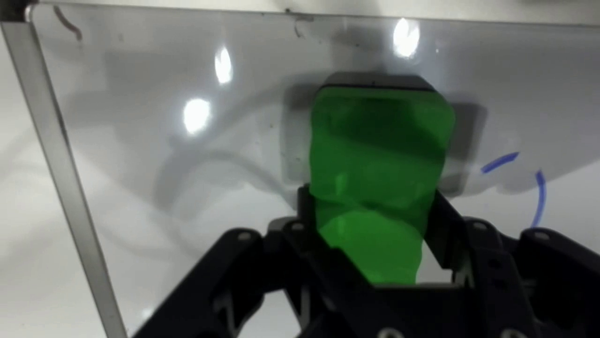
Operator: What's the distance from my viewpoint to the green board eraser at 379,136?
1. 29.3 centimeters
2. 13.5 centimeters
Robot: 2
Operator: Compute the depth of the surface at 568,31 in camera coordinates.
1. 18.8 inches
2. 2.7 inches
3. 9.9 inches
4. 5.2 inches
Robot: 4
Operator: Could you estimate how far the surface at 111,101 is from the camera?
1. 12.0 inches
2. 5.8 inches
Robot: 2
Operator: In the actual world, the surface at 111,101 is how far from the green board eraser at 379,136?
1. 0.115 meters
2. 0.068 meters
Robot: 1
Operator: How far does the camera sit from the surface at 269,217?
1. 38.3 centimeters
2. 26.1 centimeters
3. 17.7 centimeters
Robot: 3
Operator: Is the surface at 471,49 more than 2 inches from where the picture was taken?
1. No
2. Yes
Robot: 2
